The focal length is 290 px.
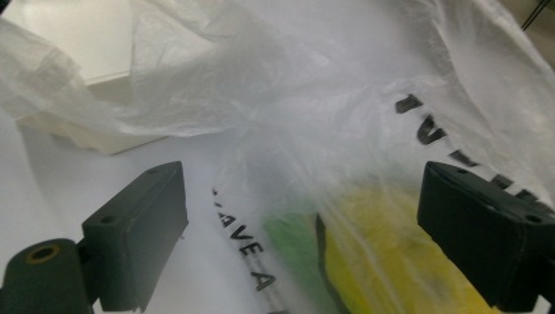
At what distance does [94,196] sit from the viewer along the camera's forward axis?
0.655 feet

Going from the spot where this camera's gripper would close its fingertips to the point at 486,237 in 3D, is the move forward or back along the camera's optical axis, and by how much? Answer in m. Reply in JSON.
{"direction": "back", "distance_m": 0.041}

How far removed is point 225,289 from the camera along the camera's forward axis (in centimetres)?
17.8

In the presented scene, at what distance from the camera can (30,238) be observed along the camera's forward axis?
0.177 m

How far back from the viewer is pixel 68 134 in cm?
20.7

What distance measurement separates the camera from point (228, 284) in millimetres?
180

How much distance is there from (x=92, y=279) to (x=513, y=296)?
0.314ft

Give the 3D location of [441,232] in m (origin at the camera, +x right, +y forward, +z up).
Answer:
(0.051, 0.088, -0.024)

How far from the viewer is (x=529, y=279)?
0.212 feet

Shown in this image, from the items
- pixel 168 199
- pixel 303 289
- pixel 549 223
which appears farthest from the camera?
pixel 303 289

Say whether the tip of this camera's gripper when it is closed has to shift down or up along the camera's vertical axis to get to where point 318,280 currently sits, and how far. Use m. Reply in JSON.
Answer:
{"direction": "down", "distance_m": 0.072}

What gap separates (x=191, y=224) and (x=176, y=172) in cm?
12.0

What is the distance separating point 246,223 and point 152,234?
13.2 centimetres

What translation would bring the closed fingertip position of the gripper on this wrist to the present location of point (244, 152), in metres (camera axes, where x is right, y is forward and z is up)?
(-0.036, 0.123, 0.010)

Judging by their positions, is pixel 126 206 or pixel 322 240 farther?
pixel 322 240

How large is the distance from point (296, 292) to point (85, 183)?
0.545ft

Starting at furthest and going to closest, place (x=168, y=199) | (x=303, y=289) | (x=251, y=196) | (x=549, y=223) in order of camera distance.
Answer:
(x=251, y=196), (x=303, y=289), (x=168, y=199), (x=549, y=223)

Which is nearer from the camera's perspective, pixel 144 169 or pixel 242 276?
pixel 242 276

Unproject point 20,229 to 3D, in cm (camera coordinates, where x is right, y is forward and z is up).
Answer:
(-16.3, 17.9, -4.6)

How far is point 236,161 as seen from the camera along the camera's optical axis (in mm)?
231

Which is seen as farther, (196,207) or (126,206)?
(196,207)

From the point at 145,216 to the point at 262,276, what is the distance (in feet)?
0.434

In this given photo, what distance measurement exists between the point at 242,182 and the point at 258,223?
35mm

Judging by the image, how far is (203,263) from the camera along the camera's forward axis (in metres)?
0.185

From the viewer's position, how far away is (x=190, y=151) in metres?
0.235

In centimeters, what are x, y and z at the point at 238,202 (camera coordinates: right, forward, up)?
(-2.8, 21.1, -3.4)

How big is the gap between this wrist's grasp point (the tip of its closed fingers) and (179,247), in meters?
0.118
